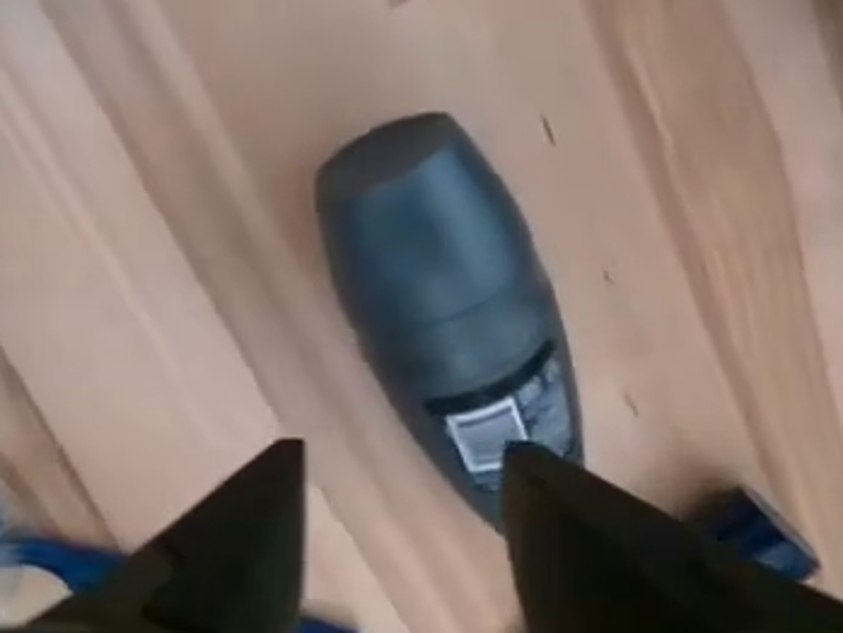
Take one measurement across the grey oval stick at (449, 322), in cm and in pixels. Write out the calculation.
Actual span ≈ 4.3 cm
Endpoints: (365, 361), (546, 279)
Span in pixels = √((546 - 365)² + (361 - 279)²) = 199 px
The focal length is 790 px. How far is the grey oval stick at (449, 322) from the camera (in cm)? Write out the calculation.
Distance from the camera = focal length × actual span / span in pixels = 790 × 4.3 / 199 = 17.1 cm
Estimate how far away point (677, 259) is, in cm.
20.2
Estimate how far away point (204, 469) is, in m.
0.21
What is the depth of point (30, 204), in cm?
18.4
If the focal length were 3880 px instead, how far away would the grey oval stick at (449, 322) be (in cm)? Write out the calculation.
Distance from the camera = focal length × actual span / span in pixels = 3880 × 4.3 / 199 = 83.8 cm
